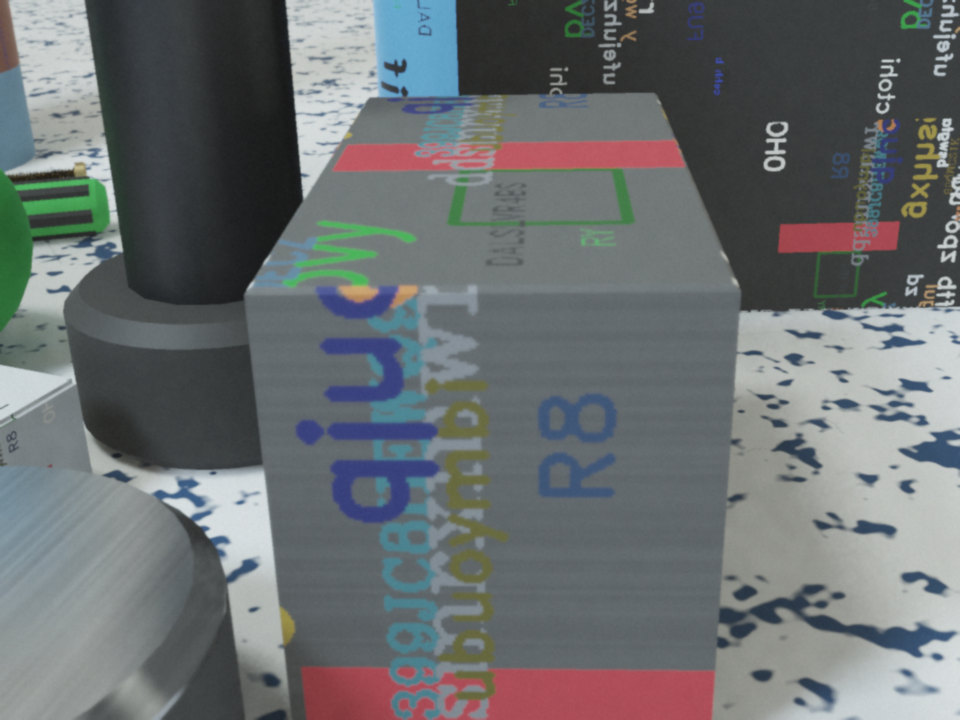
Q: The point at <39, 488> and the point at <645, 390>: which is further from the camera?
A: point at <39, 488>
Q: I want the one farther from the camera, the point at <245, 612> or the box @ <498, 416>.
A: point at <245, 612>
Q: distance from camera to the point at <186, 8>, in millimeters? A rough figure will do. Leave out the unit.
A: 237
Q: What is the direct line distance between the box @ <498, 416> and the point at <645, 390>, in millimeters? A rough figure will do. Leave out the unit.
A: 20
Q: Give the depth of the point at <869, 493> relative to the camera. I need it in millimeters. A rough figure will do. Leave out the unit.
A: 251
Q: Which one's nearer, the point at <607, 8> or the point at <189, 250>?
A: point at <189, 250>
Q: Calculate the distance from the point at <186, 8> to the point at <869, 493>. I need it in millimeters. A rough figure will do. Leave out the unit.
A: 171
